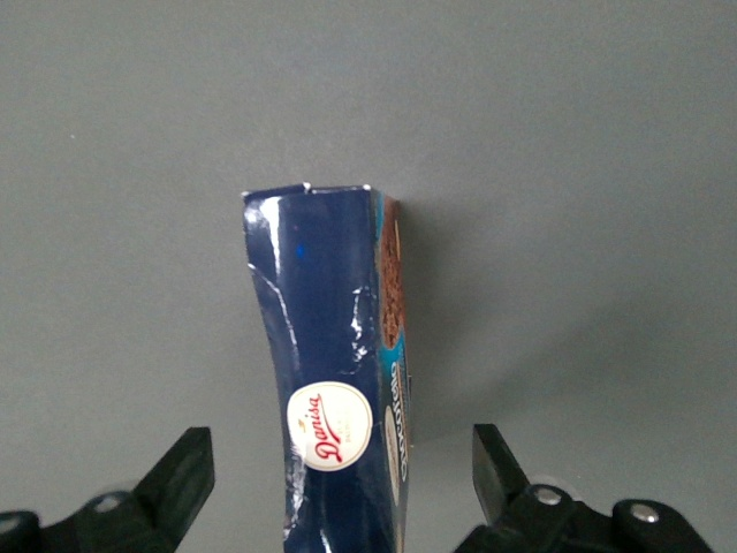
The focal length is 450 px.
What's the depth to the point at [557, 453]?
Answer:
Estimated at 256 mm.
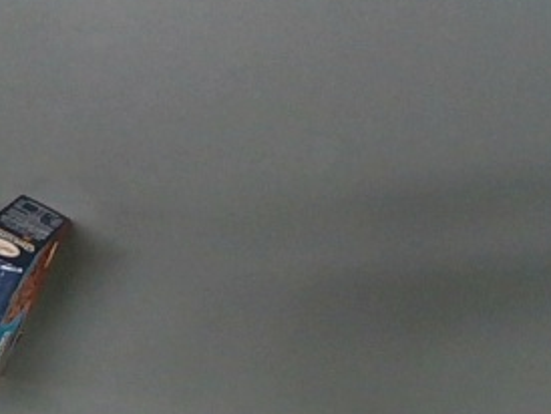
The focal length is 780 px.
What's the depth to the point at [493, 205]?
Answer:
Estimated at 575 mm.
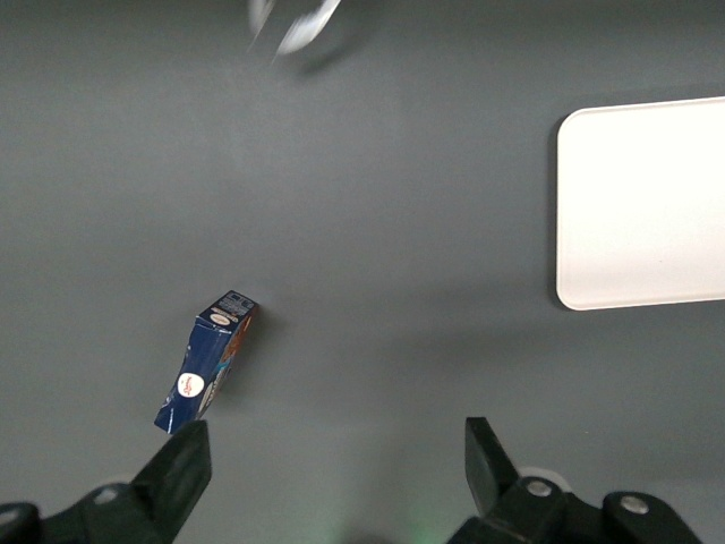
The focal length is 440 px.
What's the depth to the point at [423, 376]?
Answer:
Estimated at 601 mm.
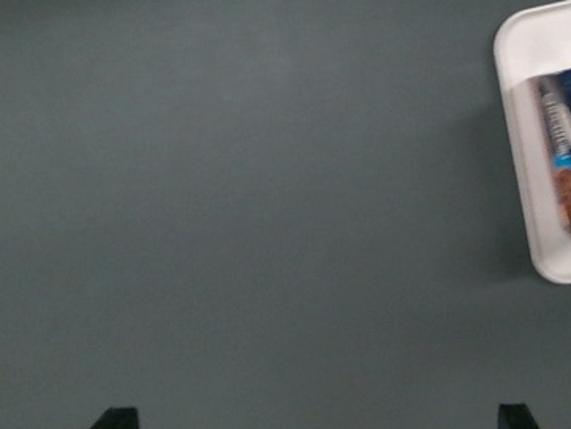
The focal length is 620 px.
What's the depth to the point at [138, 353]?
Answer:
Estimated at 623 mm.
